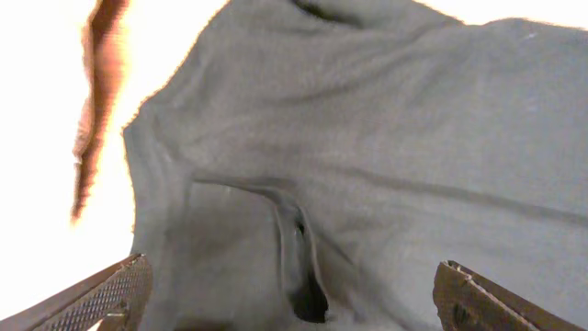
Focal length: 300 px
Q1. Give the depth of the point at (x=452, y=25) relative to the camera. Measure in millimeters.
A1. It's 232 millimeters away.

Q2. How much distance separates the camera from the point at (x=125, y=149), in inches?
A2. Roughly 8.9 inches.

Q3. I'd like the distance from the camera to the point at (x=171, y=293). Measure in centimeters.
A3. About 21.9 centimeters.

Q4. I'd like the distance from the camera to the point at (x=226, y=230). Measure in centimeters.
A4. The depth is 22.2 centimeters.

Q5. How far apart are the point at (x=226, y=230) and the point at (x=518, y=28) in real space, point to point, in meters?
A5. Estimated: 0.275 meters.

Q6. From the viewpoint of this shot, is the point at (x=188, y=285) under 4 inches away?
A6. no

